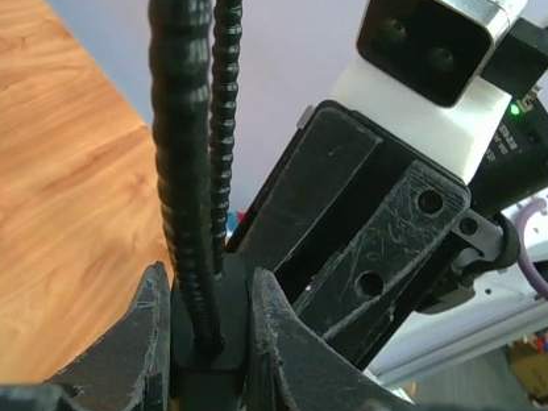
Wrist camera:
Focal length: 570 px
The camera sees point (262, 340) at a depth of 96 mm.
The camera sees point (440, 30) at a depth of 178 mm.
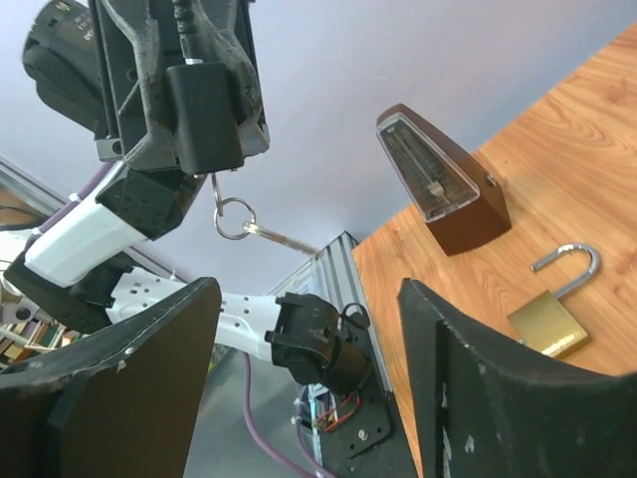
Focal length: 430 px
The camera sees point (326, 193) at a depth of 758 mm.
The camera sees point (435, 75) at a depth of 661 mm.
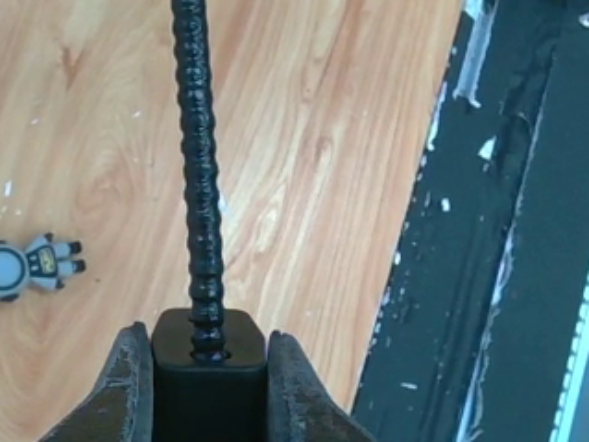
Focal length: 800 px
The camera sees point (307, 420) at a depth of 98 mm.
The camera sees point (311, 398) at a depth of 107 mm.
